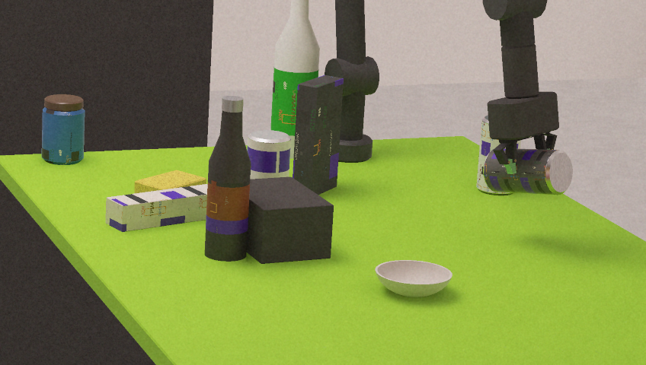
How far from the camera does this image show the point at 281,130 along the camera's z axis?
133.43 inches

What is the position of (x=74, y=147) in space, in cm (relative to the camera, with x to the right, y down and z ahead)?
(-40.7, -5.7, 326.5)

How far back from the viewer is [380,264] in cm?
276.6

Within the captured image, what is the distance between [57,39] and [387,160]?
1113mm

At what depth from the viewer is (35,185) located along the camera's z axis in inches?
123.96

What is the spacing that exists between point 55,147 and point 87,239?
1.334 feet

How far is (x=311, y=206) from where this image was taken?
2837 millimetres

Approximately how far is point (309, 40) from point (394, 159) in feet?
0.845

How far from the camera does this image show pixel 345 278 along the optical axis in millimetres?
2786

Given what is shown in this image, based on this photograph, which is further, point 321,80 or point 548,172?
point 321,80

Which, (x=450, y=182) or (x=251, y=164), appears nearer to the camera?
(x=251, y=164)

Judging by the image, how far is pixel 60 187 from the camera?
123.79 inches

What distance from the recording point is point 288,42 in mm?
3353

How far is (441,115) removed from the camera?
7.704m

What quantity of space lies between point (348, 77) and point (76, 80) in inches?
43.78

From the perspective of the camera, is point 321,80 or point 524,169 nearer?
point 524,169

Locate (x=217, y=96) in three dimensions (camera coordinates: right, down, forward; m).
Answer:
(-0.412, -0.334, 7.792)
